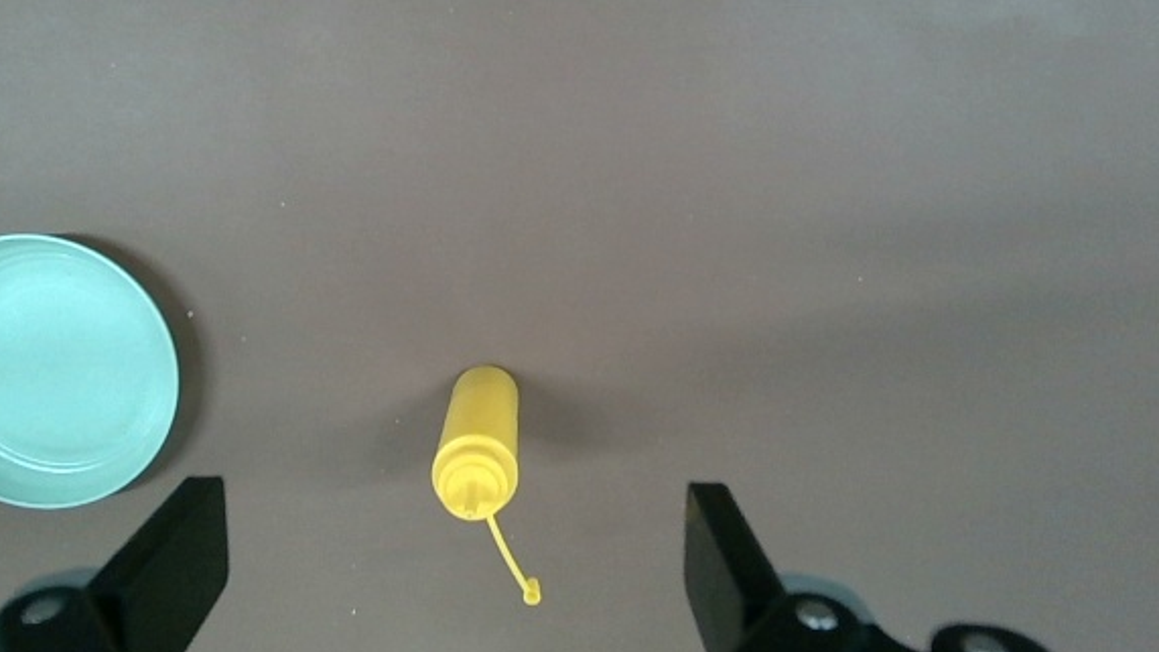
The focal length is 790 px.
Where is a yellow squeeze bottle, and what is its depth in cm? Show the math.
Location: (480, 437)
Edges: (434, 493), (517, 484)
Apparent size = √((517 − 434)² + (493 − 484)²) = 83 px
Real size ≈ 4.5 cm
Depth = focal length × real size ÷ apparent size = 790 × 4.5 ÷ 83 = 42.8 cm
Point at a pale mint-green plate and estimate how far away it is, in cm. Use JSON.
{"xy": [35, 368], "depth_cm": 56.6}
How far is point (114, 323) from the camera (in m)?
0.560
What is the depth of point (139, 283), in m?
0.562
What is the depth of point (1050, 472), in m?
0.576
